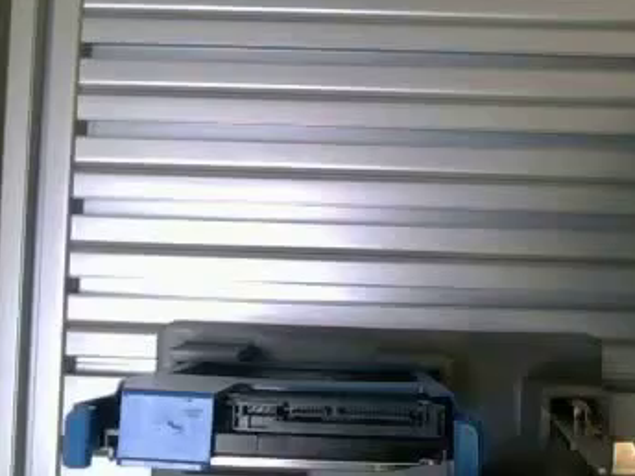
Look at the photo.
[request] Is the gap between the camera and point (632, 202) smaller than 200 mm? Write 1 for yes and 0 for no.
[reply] 0
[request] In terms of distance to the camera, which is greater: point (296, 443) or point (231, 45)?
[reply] Point (231, 45) is more distant.
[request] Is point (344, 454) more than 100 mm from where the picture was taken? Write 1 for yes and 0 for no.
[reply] 1
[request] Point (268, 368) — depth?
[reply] Depth: 342 mm.
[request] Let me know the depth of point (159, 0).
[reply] That's 382 mm.
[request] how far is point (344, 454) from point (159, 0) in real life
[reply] Approximately 271 mm.
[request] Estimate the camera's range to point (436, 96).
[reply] About 369 mm.
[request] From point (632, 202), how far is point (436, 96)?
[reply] Around 112 mm, point to point.
